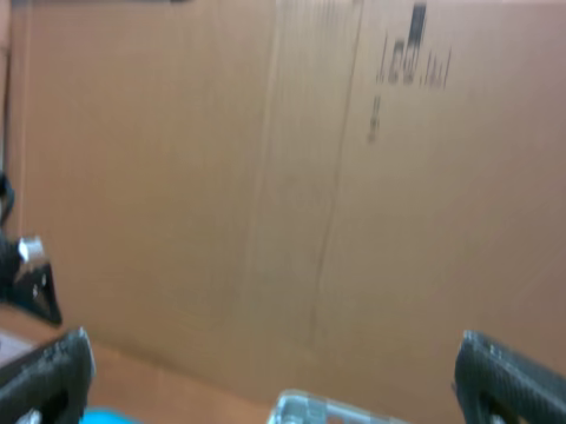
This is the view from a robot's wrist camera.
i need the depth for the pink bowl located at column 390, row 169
Not in this picture.
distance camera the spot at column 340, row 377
69.8 centimeters.
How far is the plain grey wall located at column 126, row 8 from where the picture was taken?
Not in the image.
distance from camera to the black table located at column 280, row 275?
No black table visible.
